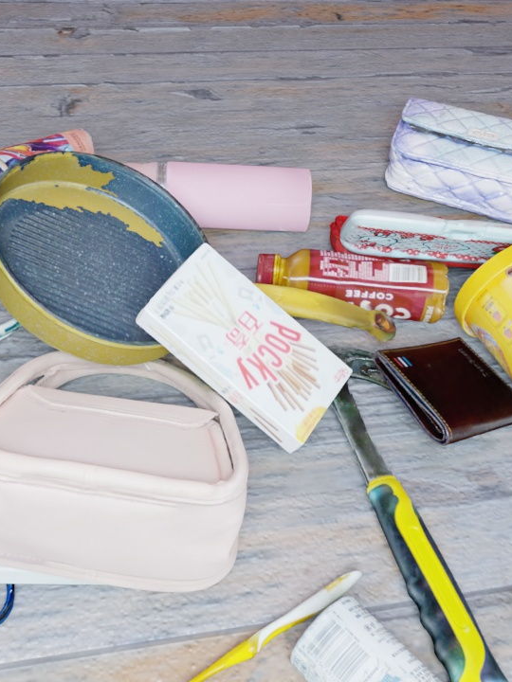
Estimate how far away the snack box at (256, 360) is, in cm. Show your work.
Edges: (167, 278), (325, 413)
True span across the view ≈ 15.9 cm
Apparent span = √((325 - 167)² + (413 - 278)²) = 208 px
Focal length ≈ 870 px
Distance from the camera = focal length · true span / apparent span = 870 · 15.9 / 208 = 66.5 cm
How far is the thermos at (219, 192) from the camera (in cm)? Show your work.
Edges: (126, 163), (310, 173)
True span across the view ≈ 18.6 cm
Apparent span = √((310 - 126)² + (173 - 163)²) = 184 px
Distance from the camera = focal length · true span / apparent span = 870 · 18.6 / 184 = 87.9 cm
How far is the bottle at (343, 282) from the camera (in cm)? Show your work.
Edges: (256, 273), (447, 295)
True span across the view ≈ 17.9 cm
Apparent span = √((447 - 256)² + (295 - 273)²) = 192 px
Distance from the camera = focal length · true span / apparent span = 870 · 17.9 / 192 = 81.1 cm
